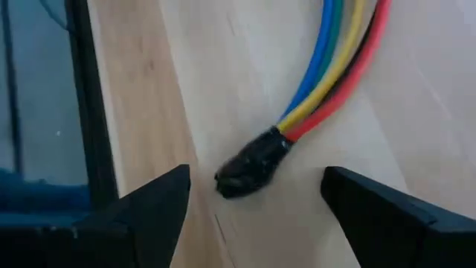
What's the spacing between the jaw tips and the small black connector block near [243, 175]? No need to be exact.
about 0.01 m
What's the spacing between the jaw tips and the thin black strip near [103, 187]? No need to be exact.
about 0.09 m
